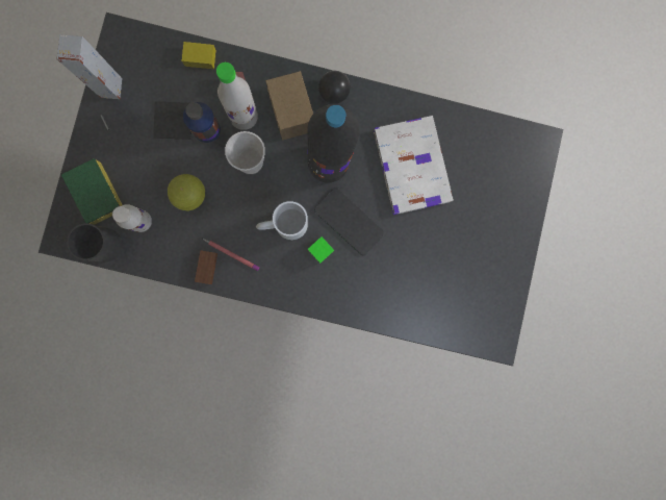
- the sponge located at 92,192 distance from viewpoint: 1.004 m
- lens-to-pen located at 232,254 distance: 1.032 m
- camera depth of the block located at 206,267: 1.016 m
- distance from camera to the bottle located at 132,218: 0.948 m
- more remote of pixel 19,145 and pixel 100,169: Pixel 19,145
